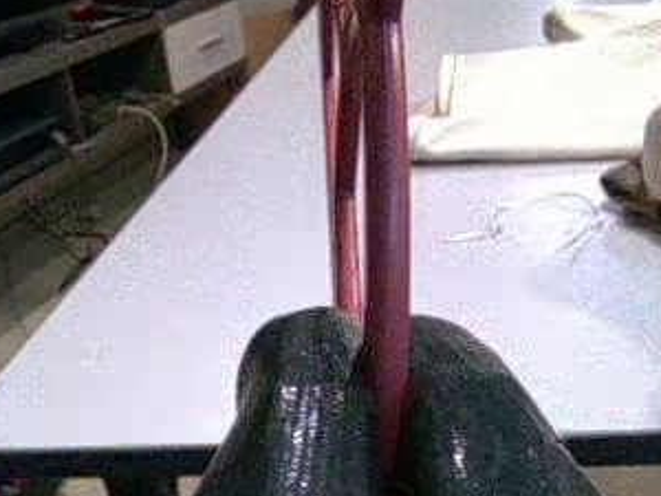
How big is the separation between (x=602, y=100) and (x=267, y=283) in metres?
0.308

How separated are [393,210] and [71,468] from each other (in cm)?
30.7

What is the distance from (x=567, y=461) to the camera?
0.228ft

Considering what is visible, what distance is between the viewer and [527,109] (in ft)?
2.123

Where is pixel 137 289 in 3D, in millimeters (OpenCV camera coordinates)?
(-106, 23, 486)

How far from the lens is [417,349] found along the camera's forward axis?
8.0cm

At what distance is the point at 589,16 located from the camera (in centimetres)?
87.0

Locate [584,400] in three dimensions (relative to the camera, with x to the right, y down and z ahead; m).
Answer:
(0.097, 0.058, 0.344)

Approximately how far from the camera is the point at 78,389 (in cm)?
39.6

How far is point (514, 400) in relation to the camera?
0.074 meters

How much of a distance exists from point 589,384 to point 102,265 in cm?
29.3

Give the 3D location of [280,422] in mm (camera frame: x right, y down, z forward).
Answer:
(-4, 13, 69)

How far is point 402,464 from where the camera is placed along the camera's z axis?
0.240ft

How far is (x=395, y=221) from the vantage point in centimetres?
8.1

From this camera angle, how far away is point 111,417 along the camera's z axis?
0.372 meters
